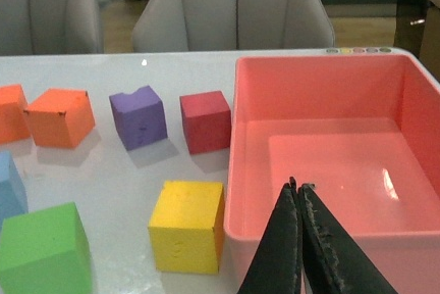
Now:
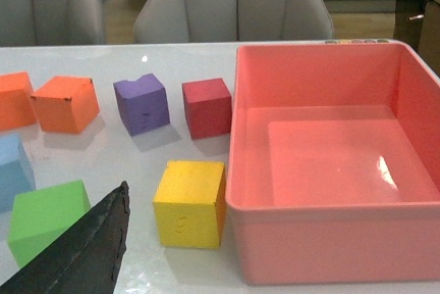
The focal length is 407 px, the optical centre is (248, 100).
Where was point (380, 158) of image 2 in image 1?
[385, 175]
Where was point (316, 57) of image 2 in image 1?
[318, 69]
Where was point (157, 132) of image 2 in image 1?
[154, 146]
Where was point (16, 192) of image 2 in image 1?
[6, 215]
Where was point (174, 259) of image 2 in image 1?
[171, 286]
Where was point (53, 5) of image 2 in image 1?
[50, 13]
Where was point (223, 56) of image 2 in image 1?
[223, 65]
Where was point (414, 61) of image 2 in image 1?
[418, 73]
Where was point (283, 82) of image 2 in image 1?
[284, 94]
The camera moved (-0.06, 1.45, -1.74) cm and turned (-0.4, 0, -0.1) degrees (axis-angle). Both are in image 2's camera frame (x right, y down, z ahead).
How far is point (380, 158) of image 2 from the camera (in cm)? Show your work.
Same point in image 1: (385, 175)
Lens distortion: small
Corrected for the turn = (385, 175) rotated by (0.4, 0, 0.1) degrees = (385, 172)
Disparity in y = 172 − 158 = 14 px
Pixels from centre = 172 − 100 = 72 px
Depth = (focal length × move down − pixels from centre × move ahead) ÷ disparity = (407 × 1.45 − 72 × (-1.74)) ÷ 14 = (590.15 − (-125.28)) ÷ 14 = 715.43 ÷ 14 = 51.1 cm
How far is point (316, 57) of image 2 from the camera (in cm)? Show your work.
Same point in image 1: (318, 69)
Lens distortion: small
Corrected for the turn = (318, 69) rotated by (0.4, 0, 0.1) degrees = (318, 66)
Disparity in y = 66 − 57 = 9 px, too small to triangulate
Estimated depth ≈ 59.1 cm
